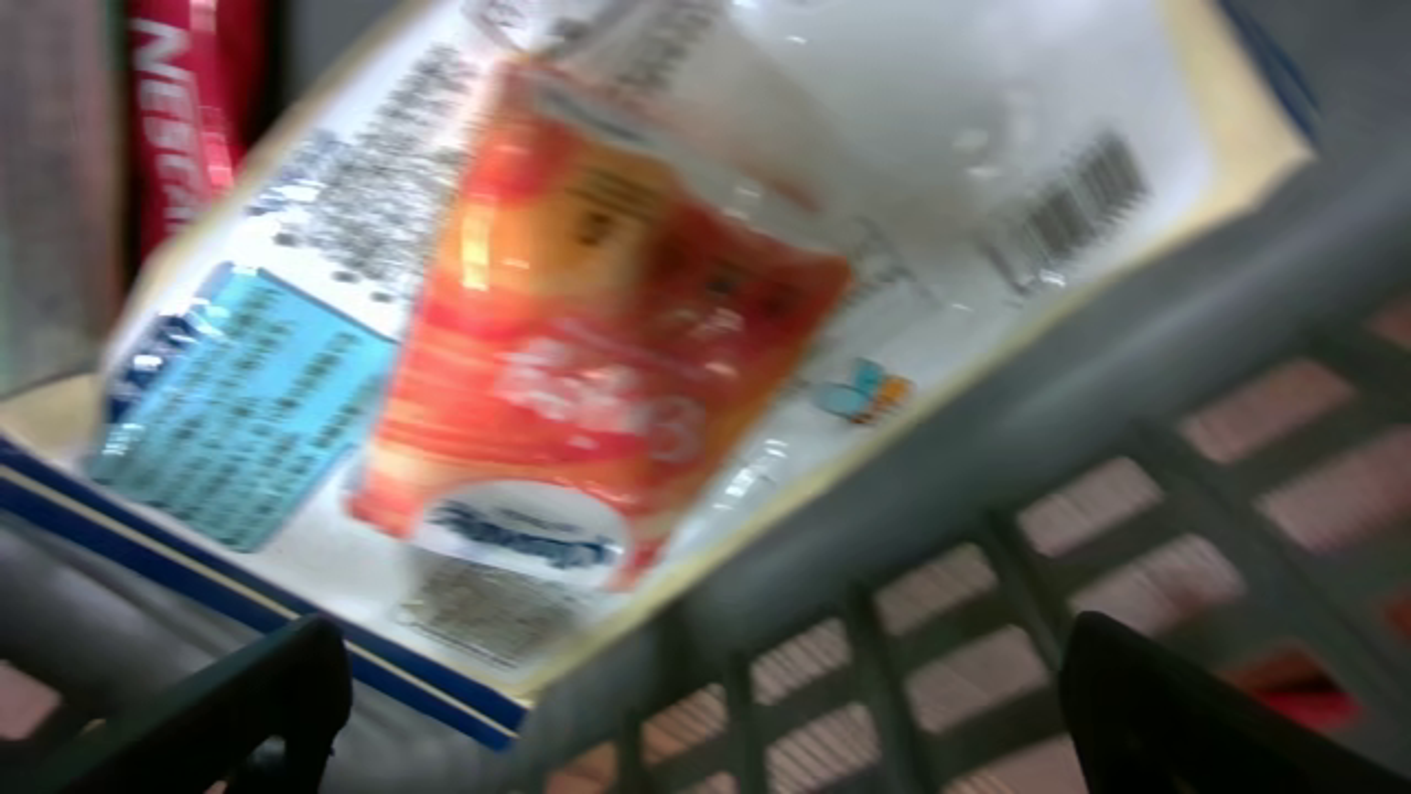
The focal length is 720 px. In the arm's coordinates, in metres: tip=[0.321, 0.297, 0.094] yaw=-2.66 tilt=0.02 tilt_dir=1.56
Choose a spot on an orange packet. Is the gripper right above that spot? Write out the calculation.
Orange packet: at (620, 318)
Spot straight below the gripper: (703, 516)
Offset right in the image ≈ -0.011 m
Offset up in the image ≈ 0.039 m
Image right, in the arm's axes = (cos(yaw), sin(yaw)) = (cos(-2.66), sin(-2.66)) = (-0.886, -0.463)
Image up, in the arm's axes = (-sin(yaw), cos(yaw)) = (0.463, -0.886)
Move = offset right · image right + offset up · image up = -0.011 · (-0.886, -0.463) + 0.039 · (0.463, -0.886) = (0.028, -0.029) m
Target = tip + move = (0.321, 0.297) + (0.028, -0.029) = (0.349, 0.268) m
Distance to move = √(0.028² + (-0.029)²) = 0.040 m
Lined up (within 0.02 m)? 0.040 ≥ 0.02, so no
